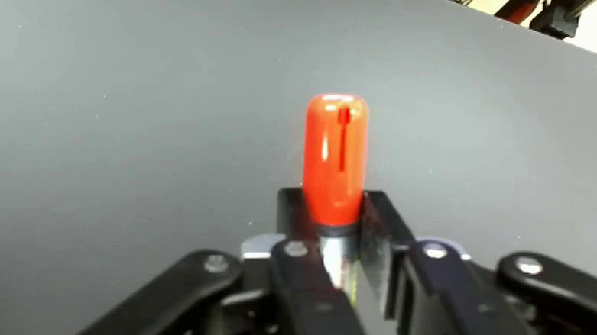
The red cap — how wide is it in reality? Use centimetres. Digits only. 1.7
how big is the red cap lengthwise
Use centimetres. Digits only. 3.8
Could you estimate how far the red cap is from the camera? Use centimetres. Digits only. 15.6
